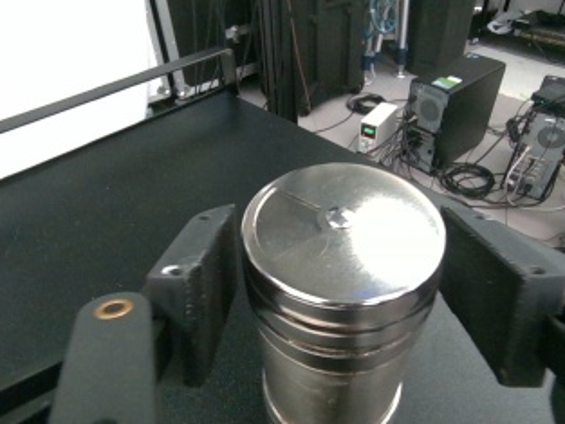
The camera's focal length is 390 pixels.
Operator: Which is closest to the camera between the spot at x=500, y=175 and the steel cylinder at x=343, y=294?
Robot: the steel cylinder at x=343, y=294
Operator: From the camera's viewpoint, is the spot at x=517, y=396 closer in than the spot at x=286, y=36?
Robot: yes
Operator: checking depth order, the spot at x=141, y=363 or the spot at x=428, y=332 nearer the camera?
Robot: the spot at x=141, y=363
